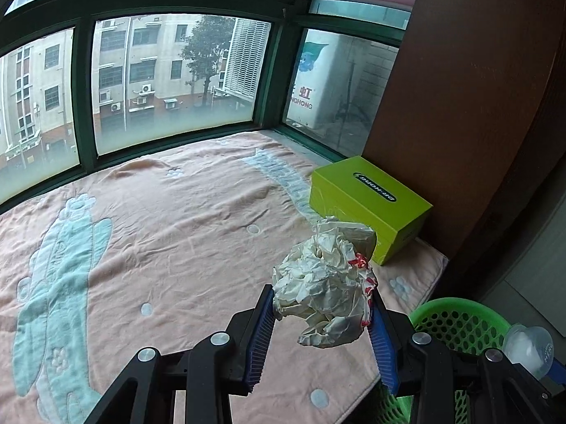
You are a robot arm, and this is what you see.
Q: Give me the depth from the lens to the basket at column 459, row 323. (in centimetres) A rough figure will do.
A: 38
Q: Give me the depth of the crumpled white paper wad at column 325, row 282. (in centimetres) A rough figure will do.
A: 10
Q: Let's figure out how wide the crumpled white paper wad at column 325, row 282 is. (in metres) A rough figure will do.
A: 0.05
